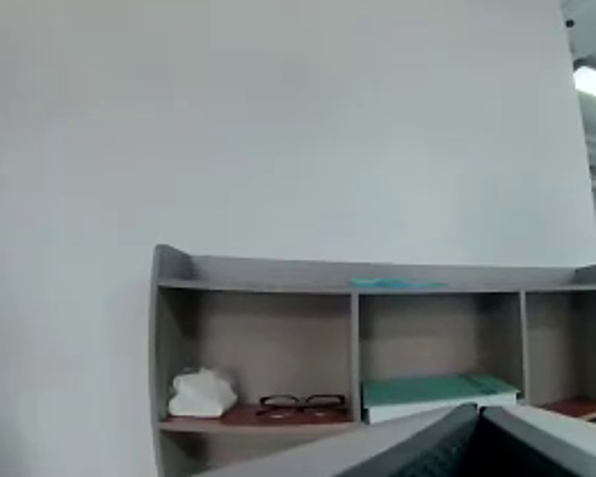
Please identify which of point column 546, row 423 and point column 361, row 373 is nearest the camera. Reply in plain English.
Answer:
Point column 546, row 423 is the nearer one.
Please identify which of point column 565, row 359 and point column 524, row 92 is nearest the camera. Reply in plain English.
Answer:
Point column 565, row 359 is the nearer one.
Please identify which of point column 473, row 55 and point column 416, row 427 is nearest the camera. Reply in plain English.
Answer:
Point column 416, row 427 is the nearer one.
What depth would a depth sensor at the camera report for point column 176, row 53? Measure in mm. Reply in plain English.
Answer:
Its depth is about 791 millimetres.
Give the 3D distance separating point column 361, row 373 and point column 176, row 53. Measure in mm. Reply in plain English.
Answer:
790 millimetres
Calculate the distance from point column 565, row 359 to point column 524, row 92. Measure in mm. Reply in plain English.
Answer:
My estimate is 723 millimetres.
